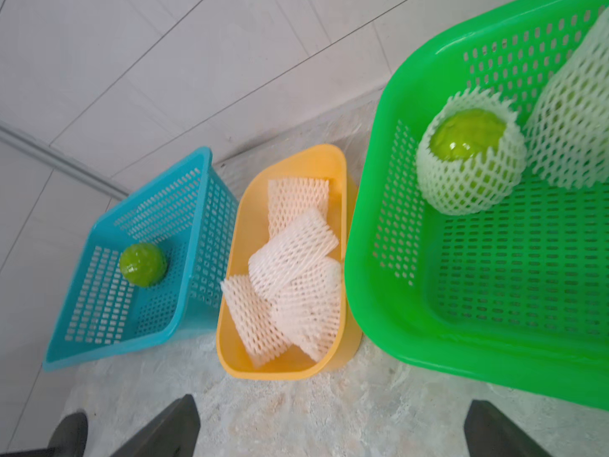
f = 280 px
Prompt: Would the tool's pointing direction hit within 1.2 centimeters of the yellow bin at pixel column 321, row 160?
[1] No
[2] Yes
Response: 1

